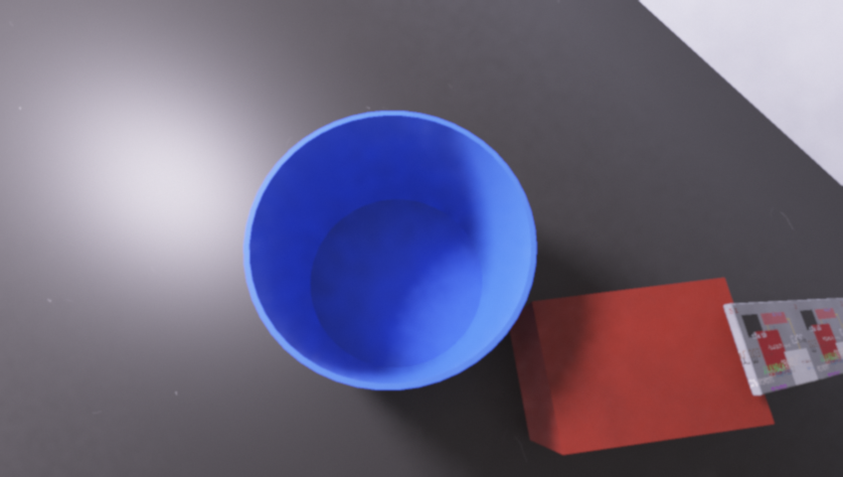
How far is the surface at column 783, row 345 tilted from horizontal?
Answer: approx. 28°
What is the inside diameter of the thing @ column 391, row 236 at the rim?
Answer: approx. 135 mm
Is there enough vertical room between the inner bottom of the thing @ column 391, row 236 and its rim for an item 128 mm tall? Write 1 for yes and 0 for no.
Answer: 0
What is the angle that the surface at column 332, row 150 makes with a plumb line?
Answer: approx. 1°
